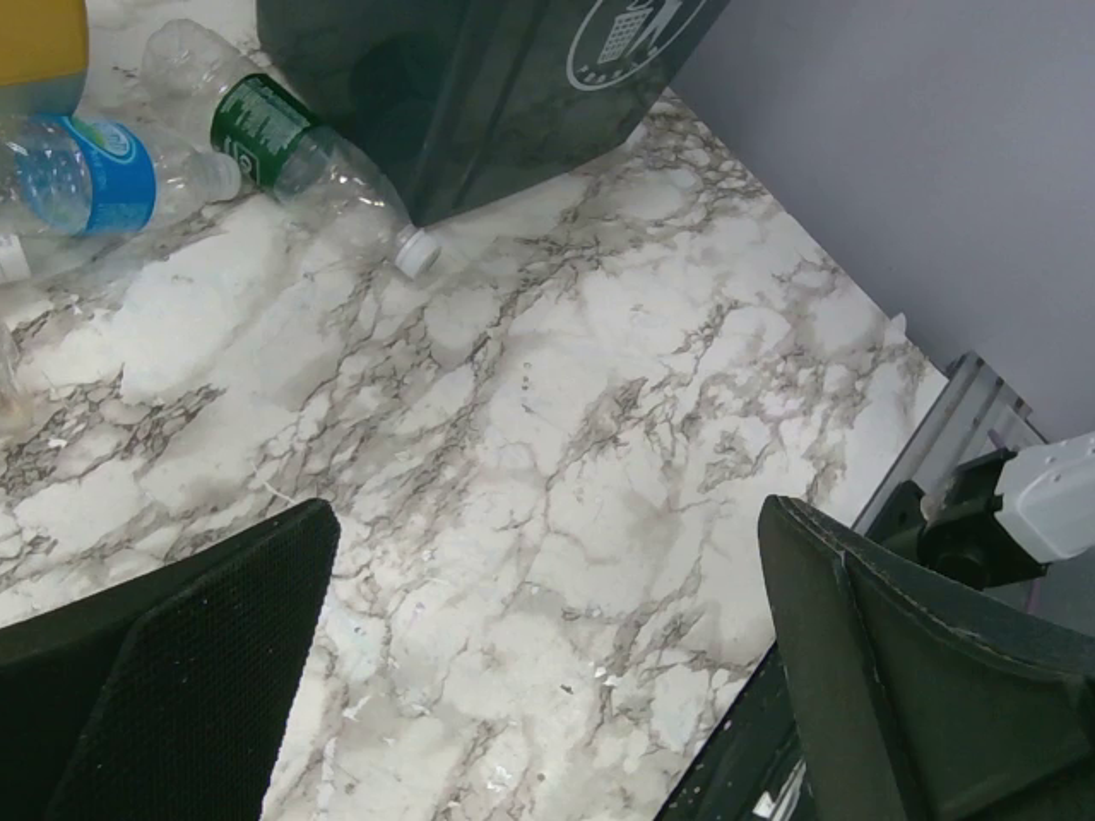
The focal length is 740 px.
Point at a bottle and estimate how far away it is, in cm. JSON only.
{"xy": [224, 103], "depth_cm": 48.3}
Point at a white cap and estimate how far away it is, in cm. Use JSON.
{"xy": [421, 248], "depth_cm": 51.4}
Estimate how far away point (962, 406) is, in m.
0.749
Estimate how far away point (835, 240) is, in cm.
80.7
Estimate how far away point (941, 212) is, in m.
0.720
